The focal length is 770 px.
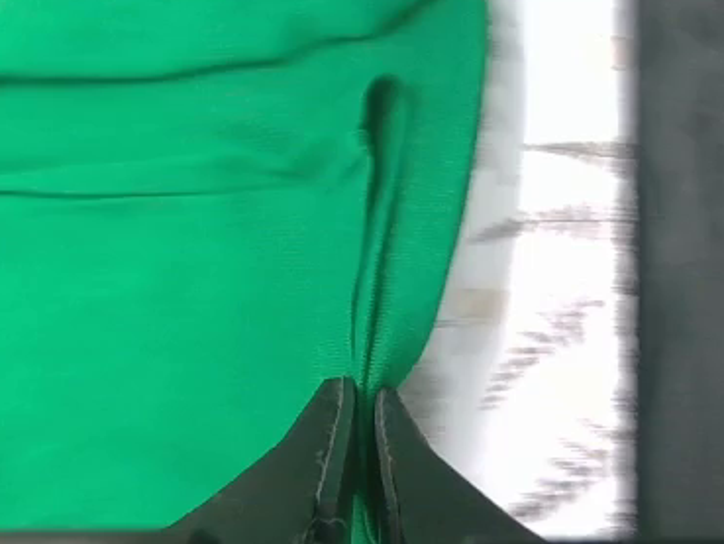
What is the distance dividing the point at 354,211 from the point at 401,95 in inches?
1.28

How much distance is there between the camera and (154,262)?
8.27 inches

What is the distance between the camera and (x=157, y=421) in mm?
208

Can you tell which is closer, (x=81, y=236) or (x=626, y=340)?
(x=626, y=340)

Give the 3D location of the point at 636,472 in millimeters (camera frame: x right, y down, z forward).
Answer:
(69, 50, 191)

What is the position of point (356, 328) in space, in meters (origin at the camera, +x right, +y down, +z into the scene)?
(-0.001, 0.015, 0.198)

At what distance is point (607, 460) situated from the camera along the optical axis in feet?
0.630

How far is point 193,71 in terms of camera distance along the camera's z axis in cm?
21.3

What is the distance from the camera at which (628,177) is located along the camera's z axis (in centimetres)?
19.6

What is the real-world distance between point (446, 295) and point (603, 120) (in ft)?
0.196

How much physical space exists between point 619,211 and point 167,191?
119 millimetres

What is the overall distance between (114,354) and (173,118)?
0.066 metres

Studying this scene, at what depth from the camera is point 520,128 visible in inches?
7.90

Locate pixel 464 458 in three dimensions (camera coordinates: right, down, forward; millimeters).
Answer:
(26, 48, 197)

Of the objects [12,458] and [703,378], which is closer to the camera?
[703,378]

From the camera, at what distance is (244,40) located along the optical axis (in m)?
0.210

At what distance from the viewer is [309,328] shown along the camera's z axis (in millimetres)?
203

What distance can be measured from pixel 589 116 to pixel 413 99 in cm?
4.5

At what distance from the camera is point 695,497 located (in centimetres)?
18.8

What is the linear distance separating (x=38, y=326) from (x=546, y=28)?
159 mm
